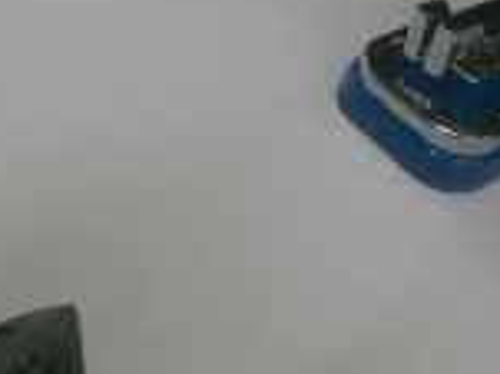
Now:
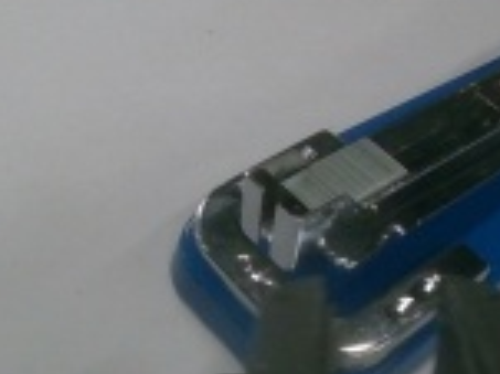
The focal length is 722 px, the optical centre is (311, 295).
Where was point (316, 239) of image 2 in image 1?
[453, 61]
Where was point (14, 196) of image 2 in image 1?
[221, 48]
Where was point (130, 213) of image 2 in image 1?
[303, 64]
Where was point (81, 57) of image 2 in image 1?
out of view
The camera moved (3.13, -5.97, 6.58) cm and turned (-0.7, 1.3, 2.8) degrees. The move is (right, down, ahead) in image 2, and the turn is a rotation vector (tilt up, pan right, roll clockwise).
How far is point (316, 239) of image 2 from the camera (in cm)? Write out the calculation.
Same point in image 1: (453, 61)
Lens distortion: small
With the camera's turn undone = (453, 61) rotated by (0.7, -1.3, -2.8) degrees = (425, 46)
Disparity in y = 46 - 239 = -193 px
Pixels from centre = 46 - 295 = -249 px
Depth = (focal length * move down - pixels from centre * move ahead) / disparity = (722 * (-5.97) - (-249) * 6.58) / (-193) = (-4310.34 - (-1638.42)) / (-193) = -2671.92 / (-193) = 13.8 cm
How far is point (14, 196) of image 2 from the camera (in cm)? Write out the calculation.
Same point in image 1: (221, 48)
Lens distortion: small
With the camera's turn undone = (221, 48) rotated by (0.7, -1.3, -2.8) degrees = (192, 42)
Disparity in x = 192 - 14 = 178 px
Pixels from centre = 192 - 311 = -119 px
Depth = (focal length * move right - pixels from centre * move ahead) / disparity = (722 * 3.13 - (-119) * 6.58) / 178 = (2259.86 - (-783.02)) / 178 = 3042.88 / 178 = 17.1 cm
